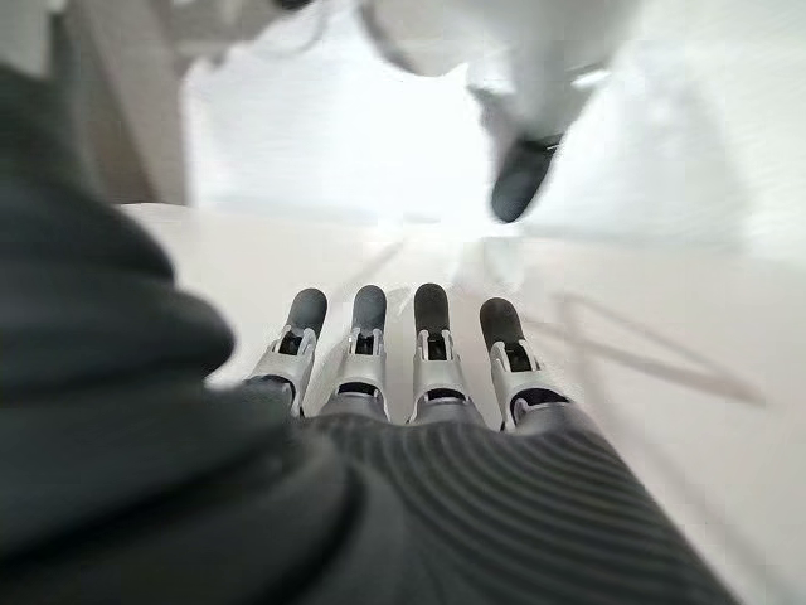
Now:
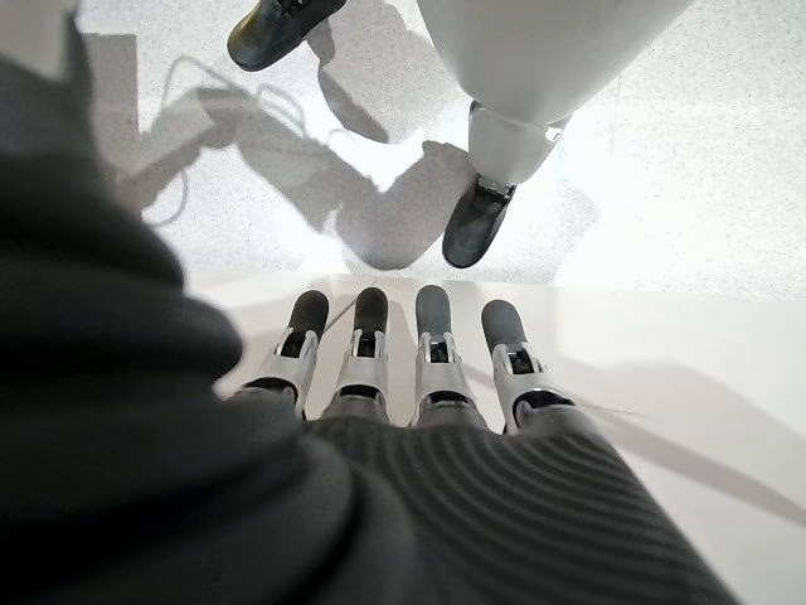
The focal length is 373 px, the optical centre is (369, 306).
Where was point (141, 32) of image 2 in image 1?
out of view
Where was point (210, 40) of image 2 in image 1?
out of view
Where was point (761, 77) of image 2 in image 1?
out of view
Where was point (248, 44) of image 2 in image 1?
out of view
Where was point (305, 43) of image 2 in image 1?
out of view
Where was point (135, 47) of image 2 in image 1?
out of view
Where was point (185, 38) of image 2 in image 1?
out of view
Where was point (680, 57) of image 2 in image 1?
out of view
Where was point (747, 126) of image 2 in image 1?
out of view
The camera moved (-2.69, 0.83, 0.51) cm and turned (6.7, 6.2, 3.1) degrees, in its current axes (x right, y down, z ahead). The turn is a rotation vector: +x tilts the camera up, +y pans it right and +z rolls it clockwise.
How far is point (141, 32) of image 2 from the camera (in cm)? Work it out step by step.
Same point in image 1: out of view, so can't triangulate
Depth by eye ≈ 49.9 cm
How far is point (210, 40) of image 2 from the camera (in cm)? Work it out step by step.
Same point in image 1: out of view, so can't triangulate
Depth by eye ≈ 49.0 cm
